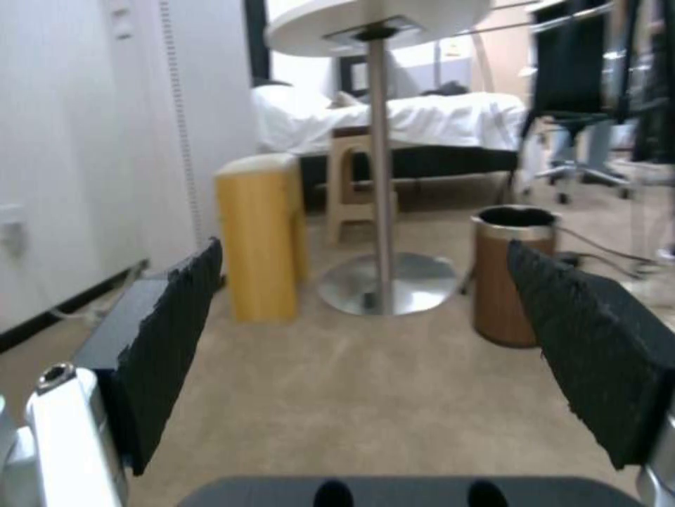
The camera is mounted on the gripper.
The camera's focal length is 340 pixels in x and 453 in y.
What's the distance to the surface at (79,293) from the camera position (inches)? ~58.9 inches
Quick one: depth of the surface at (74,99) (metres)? ~1.466 metres
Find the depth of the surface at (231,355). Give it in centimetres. ~100.3 centimetres
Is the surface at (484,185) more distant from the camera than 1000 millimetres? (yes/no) yes
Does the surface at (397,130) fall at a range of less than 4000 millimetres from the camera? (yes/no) yes
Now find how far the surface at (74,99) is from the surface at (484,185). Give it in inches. ~105.7 inches
